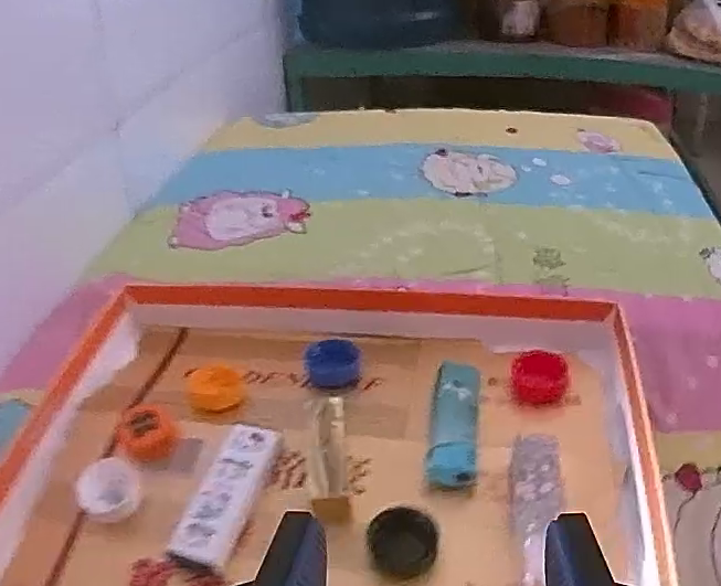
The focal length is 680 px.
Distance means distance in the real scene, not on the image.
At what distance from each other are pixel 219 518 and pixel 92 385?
0.137 metres

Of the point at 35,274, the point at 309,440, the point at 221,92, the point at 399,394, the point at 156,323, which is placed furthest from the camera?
the point at 221,92

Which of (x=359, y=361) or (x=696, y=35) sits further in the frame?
(x=696, y=35)

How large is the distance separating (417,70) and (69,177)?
2.091 feet

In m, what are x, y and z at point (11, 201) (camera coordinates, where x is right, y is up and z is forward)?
(-0.244, 0.067, 0.429)

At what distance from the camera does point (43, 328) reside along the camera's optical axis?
1.467 ft

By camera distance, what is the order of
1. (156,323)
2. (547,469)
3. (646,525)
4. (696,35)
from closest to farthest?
1. (646,525)
2. (547,469)
3. (156,323)
4. (696,35)

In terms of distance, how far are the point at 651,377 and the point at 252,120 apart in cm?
57.8

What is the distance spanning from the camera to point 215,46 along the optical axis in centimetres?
76.3

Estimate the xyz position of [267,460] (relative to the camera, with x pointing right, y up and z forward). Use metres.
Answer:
(-0.044, -0.076, 0.305)

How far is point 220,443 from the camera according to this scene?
328 mm

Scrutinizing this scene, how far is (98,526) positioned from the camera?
29.2cm

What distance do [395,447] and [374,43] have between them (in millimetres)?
824

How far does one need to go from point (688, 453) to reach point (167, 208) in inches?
18.45

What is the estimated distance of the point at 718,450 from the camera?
0.304m

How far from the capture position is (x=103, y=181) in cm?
54.5

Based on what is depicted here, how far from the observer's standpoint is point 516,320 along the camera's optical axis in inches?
14.85

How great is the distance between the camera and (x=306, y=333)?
0.409 metres

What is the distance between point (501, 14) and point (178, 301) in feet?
2.614

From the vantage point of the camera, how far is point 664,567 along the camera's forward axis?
0.224 meters

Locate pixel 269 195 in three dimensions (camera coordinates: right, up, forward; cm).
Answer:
(-7.9, 8.5, 58.8)

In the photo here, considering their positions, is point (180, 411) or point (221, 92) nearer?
point (180, 411)

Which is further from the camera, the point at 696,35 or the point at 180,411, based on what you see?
the point at 696,35
